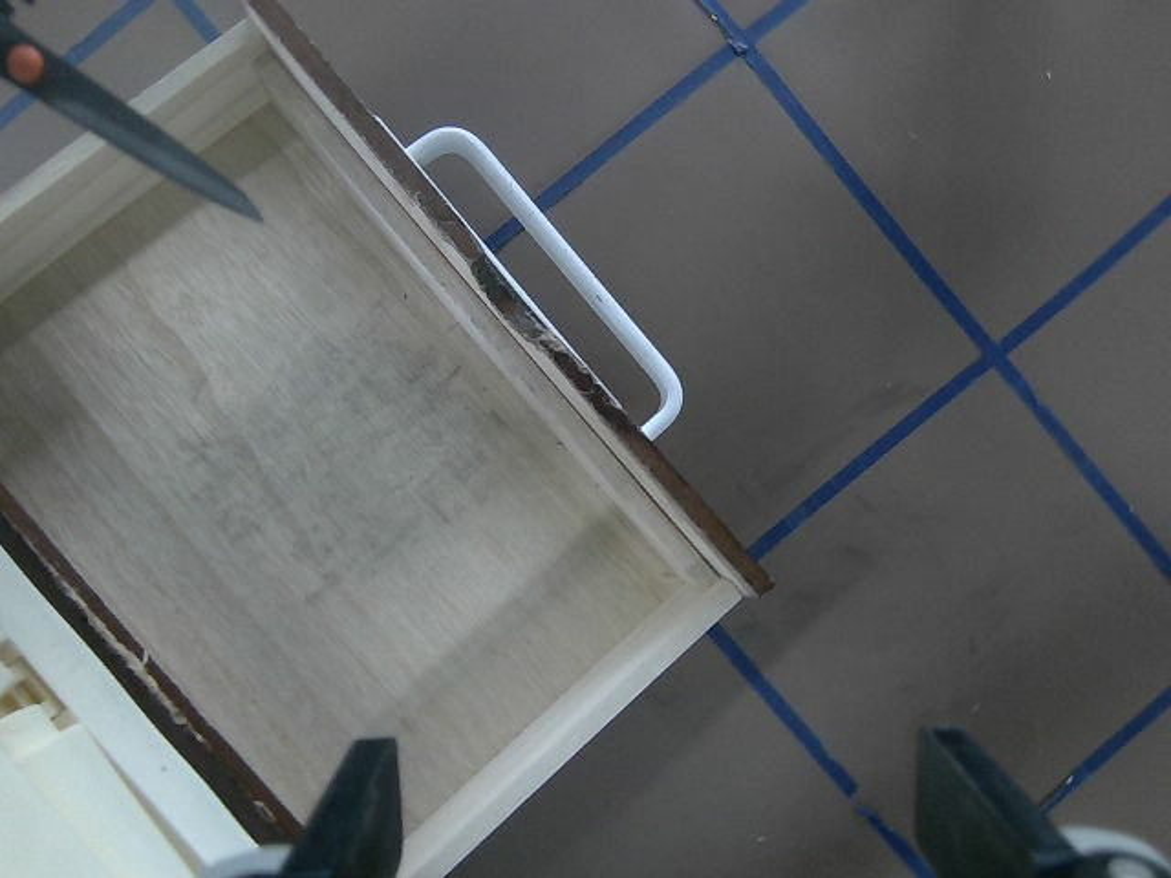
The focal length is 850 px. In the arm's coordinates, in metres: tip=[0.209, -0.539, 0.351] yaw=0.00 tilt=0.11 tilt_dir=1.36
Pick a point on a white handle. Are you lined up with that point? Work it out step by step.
White handle: pixel (445, 141)
Where the gripper would land: (605, 569)
Offset right in the picture ≈ -0.068 m
Offset up in the picture ≈ 0.195 m
Picture right, in the arm's axes = (cos(yaw), sin(yaw)) = (cos(0.00), sin(0.00)) = (1.000, 0.000)
Picture up, in the arm's axes = (-sin(yaw), cos(yaw)) = (0.000, 1.000)
Move = offset right × picture right + offset up × picture up = -0.068 × (1.000, 0.000) + 0.195 × (0.000, 1.000) = (-0.068, 0.195) m
Goal = tip + move = (0.209, -0.539) + (-0.068, 0.195) = (0.141, -0.344) m
Distance to move = √((-0.068)² + 0.195²) = 0.207 m
Lined up (within 0.02 m)? 0.207 ≥ 0.02, so no
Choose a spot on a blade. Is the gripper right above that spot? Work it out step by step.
Blade: pixel (66, 90)
Where the gripper would land: (605, 569)
Offset right in the picture ≈ -0.156 m
Offset up in the picture ≈ 0.162 m
Picture right, in the arm's axes = (cos(yaw), sin(yaw)) = (cos(0.00), sin(0.00)) = (1.000, 0.000)
Picture up, in the arm's axes = (-sin(yaw), cos(yaw)) = (0.000, 1.000)
Move = offset right × picture right + offset up × picture up = -0.156 × (1.000, 0.000) + 0.162 × (0.000, 1.000) = (-0.156, 0.162) m
Goal = tip + move = (0.209, -0.539) + (-0.156, 0.162) = (0.053, -0.377) m
Distance to move = √((-0.156)² + 0.162²) = 0.225 m
Lined up (within 0.02 m)? 0.225 ≥ 0.02, so no
